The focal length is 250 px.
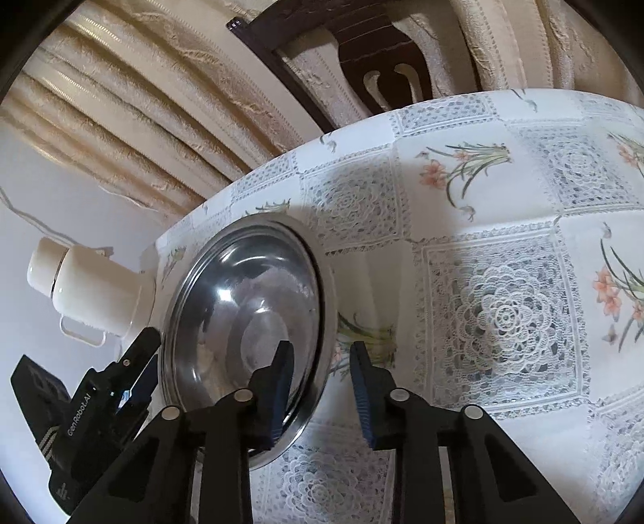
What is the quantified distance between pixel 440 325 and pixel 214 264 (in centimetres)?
16.4

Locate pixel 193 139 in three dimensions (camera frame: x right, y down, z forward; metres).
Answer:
(-0.316, -0.348, 0.464)

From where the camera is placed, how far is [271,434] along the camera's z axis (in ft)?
0.205

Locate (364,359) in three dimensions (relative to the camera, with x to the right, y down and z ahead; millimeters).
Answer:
(16, 31, 97)

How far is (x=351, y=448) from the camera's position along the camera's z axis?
117 millimetres

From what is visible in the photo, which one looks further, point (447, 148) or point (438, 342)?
point (447, 148)

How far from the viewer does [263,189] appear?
0.851 ft

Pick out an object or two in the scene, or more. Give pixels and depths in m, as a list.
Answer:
- counter [503,306]: 0.104 m

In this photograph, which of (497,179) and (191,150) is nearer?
(497,179)

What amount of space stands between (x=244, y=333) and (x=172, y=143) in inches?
23.16

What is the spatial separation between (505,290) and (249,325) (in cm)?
17.1

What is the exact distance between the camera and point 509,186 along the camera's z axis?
12.2 centimetres

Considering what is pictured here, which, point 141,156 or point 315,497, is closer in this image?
point 315,497

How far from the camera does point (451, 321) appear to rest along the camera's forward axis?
118 millimetres

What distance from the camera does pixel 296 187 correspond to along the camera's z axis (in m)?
0.233

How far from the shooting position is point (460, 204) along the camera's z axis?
138mm

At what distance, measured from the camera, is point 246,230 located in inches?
6.54

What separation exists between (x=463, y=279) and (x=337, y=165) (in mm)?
152
